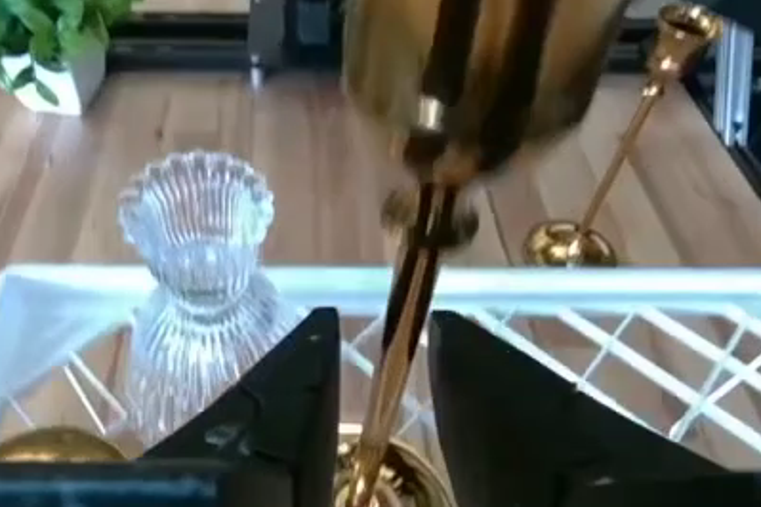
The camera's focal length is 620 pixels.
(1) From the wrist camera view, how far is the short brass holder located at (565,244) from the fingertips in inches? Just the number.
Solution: 15.4
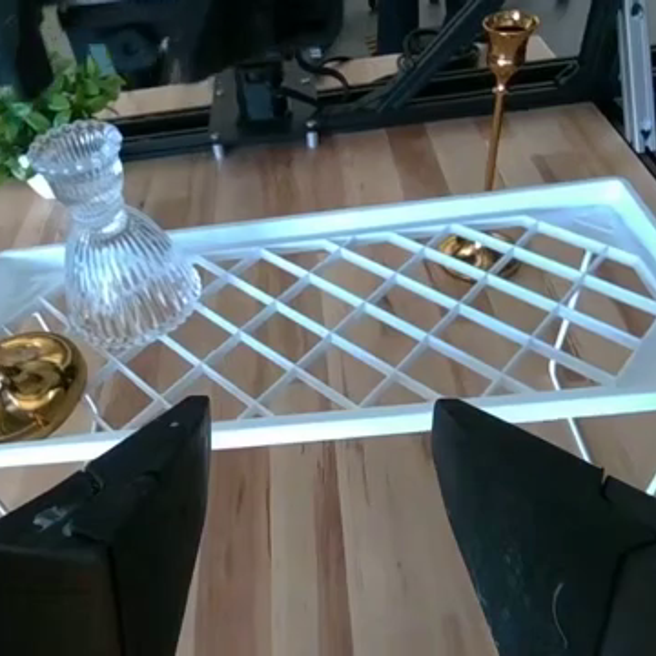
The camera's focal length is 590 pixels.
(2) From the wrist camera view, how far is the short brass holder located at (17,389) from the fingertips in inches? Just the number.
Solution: 7.7
